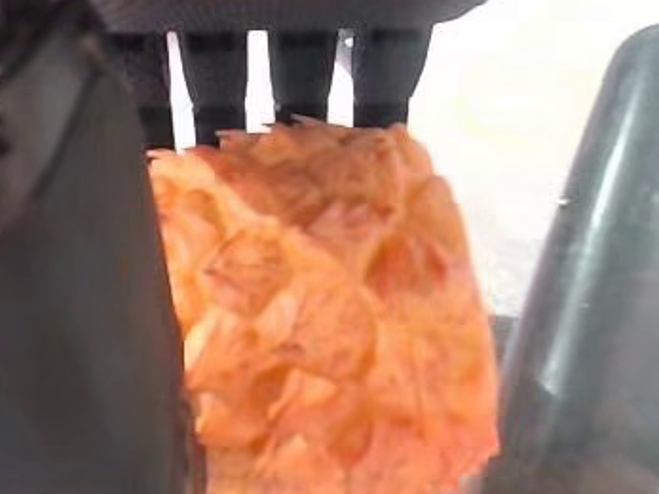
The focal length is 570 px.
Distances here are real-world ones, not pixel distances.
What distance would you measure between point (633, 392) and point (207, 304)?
0.156 metres

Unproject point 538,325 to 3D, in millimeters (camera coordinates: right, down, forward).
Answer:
(76, 28, 228)

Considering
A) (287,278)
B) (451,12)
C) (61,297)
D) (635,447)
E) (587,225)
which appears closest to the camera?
(61,297)

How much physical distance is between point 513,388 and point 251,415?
15.2cm

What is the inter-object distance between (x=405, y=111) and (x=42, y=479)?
8.7cm

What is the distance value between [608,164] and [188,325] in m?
0.215

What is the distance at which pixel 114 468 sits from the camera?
2.51 inches

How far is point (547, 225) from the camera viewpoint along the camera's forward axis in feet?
0.828

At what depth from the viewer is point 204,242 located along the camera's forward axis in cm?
9.4

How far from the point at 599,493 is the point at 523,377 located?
0.144 ft

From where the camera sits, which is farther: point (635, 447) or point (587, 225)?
point (587, 225)

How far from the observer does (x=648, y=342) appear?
20.0 cm

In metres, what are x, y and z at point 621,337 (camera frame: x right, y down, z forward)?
(0.095, 0.029, 0.207)

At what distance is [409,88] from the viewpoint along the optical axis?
110mm

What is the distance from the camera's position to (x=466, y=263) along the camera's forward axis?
0.355ft

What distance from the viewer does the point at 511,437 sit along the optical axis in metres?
0.210

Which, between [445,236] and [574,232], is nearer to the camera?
[445,236]

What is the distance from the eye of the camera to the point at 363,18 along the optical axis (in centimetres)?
7.4

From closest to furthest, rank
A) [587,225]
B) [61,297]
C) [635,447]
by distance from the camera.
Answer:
[61,297] → [635,447] → [587,225]

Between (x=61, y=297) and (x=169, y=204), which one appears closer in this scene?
(x=61, y=297)

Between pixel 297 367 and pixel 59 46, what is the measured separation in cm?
6.3

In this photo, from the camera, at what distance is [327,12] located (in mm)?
71

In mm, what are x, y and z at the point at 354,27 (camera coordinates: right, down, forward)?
(4, -31, 79)
